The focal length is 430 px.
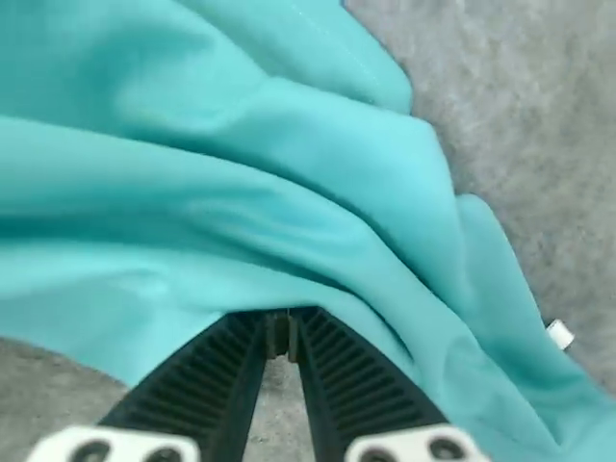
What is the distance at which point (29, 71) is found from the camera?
5.26 inches

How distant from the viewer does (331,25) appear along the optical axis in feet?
0.47

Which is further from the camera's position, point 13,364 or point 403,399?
point 13,364

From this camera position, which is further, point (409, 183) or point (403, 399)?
point (409, 183)

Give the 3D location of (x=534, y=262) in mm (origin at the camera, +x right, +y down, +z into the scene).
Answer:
(90, 13, 181)

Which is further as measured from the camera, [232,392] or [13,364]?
[13,364]

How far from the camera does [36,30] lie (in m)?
0.13

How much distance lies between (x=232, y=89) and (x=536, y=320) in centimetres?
13.9

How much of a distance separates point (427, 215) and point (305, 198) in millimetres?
41

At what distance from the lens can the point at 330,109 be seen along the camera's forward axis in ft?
0.43

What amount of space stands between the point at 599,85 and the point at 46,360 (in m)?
0.24

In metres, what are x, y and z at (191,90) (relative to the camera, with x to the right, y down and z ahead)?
(-0.039, -0.043, 0.134)

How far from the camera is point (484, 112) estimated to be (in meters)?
0.16

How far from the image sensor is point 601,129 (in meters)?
0.17

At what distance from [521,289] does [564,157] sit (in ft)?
0.18

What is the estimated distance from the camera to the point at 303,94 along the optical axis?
0.13 meters

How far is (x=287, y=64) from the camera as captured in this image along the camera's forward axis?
0.464ft
